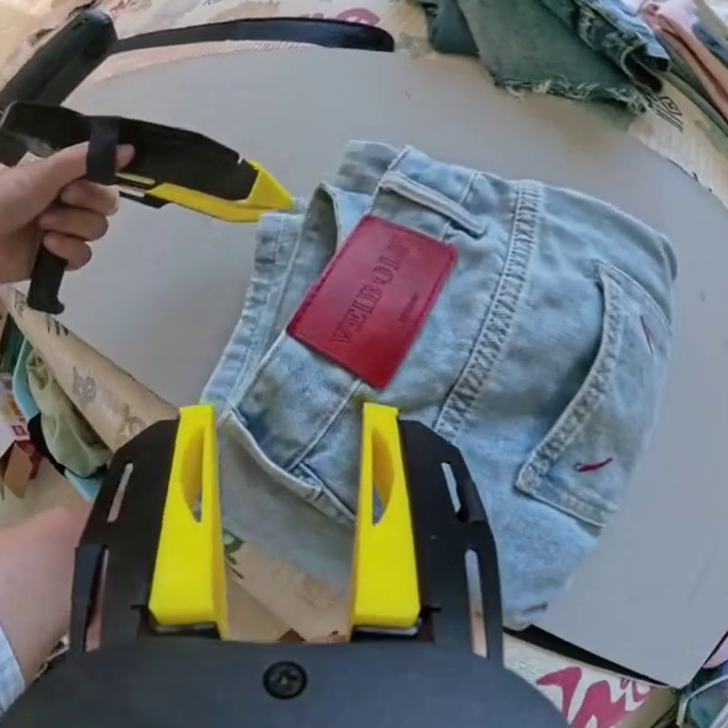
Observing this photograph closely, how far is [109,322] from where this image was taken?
0.928 ft

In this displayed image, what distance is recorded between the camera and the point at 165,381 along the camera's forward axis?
262 mm

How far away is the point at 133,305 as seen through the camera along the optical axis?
0.280 m

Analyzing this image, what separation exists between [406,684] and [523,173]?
0.314m

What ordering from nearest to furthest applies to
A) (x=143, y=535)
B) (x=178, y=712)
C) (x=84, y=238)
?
(x=178, y=712) < (x=143, y=535) < (x=84, y=238)

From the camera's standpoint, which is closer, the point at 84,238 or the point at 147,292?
the point at 84,238

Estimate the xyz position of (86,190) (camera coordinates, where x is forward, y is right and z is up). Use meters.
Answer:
(0.141, -0.147, 0.105)

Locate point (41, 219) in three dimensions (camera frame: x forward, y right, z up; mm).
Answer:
(134, -179, 95)

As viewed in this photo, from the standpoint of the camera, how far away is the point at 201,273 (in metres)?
0.271

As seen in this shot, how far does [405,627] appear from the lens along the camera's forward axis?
0.056 meters

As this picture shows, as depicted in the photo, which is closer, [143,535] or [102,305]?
[143,535]

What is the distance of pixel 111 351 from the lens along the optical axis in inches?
10.99

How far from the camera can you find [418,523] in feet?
0.251

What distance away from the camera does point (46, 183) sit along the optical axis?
0.378ft

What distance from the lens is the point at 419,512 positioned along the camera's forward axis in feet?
0.261

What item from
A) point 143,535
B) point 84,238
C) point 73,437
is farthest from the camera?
point 73,437

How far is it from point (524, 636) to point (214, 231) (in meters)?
0.414

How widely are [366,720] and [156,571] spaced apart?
0.050 metres

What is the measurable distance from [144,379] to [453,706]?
317 mm

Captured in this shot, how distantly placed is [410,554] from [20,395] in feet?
3.079

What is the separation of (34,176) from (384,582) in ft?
0.748

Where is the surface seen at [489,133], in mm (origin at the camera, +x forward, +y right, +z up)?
(257, 114, 194)

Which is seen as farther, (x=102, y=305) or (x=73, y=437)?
(x=73, y=437)
